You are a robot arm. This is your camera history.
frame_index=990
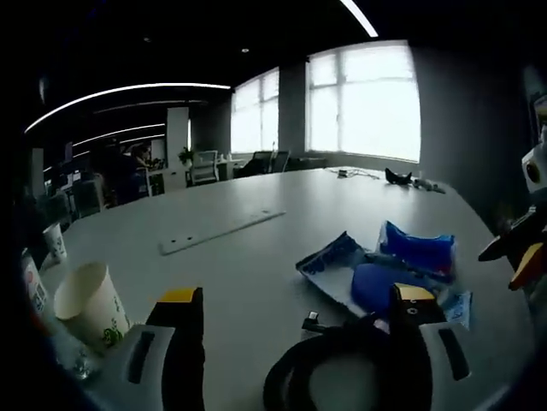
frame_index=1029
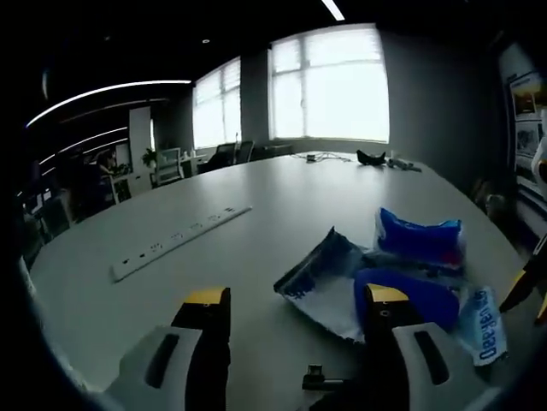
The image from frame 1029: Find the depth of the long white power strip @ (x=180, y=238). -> 0.25 m
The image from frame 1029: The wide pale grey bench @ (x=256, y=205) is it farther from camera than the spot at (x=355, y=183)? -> nope
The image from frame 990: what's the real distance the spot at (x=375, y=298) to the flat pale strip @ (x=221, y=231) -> 0.29 m
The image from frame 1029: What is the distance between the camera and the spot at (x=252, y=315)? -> 0.13 m
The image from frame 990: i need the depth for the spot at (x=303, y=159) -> 2.38 m
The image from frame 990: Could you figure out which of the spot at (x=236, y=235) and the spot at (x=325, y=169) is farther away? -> the spot at (x=325, y=169)
